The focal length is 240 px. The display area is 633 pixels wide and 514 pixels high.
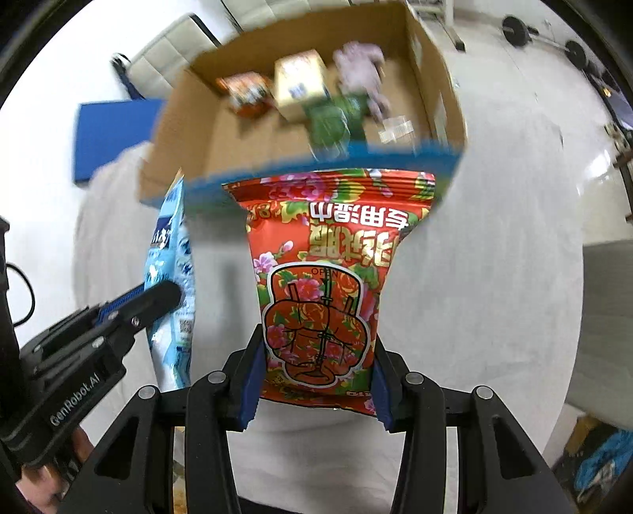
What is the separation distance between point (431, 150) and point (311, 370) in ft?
0.466

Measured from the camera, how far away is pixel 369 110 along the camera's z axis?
23.2cm

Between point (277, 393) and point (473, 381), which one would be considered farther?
point (473, 381)

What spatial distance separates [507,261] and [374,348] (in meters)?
0.212

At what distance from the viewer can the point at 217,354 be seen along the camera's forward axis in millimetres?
301

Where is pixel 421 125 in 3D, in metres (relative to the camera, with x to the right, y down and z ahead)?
(0.123, -0.163, 0.227)

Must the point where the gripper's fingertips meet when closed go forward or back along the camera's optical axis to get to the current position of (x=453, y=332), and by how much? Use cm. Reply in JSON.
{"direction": "forward", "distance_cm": 8.5}

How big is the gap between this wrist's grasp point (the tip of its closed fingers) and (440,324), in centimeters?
15.7

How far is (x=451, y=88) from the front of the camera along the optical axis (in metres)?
0.123

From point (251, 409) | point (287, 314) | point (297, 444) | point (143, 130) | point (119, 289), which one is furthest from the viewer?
point (143, 130)

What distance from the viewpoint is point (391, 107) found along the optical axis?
240 mm

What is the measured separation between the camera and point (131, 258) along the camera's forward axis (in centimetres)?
38.3

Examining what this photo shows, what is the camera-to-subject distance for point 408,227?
0.269 ft

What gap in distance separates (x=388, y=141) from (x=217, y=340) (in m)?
0.328

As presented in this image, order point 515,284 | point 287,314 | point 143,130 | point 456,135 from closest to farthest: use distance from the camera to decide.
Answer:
point 287,314
point 456,135
point 515,284
point 143,130

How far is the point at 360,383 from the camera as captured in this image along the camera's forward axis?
0.309 ft

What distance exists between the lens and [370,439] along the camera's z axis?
22.8cm

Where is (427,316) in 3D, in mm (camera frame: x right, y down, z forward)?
(114, 50, 225)

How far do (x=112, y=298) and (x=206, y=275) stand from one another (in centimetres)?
32.7

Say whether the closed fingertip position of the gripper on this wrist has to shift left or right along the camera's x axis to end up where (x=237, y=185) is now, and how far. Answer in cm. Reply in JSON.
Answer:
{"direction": "left", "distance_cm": 3.1}

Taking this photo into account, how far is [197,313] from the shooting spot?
1.037 ft

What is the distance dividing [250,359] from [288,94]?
0.948 ft

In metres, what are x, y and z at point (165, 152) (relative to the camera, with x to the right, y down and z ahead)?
(-0.202, -0.155, 0.257)

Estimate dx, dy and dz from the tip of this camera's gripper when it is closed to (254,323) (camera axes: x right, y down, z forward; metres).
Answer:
(-0.075, 0.032, 0.157)

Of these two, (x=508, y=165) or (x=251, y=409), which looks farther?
(x=508, y=165)

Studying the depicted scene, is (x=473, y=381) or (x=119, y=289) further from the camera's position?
(x=119, y=289)

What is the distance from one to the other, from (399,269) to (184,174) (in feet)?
1.015
